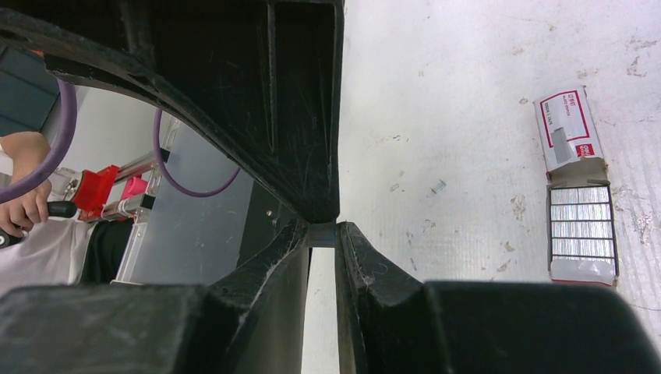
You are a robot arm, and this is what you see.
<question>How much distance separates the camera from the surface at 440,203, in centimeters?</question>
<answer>32.3 cm.</answer>
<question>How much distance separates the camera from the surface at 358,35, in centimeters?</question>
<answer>50.7 cm.</answer>
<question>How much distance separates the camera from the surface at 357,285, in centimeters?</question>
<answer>7.6 cm.</answer>
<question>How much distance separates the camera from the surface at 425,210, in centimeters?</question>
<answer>33.1 cm.</answer>
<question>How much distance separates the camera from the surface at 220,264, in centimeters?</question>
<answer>51.4 cm.</answer>
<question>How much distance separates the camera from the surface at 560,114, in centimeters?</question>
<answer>26.1 cm.</answer>
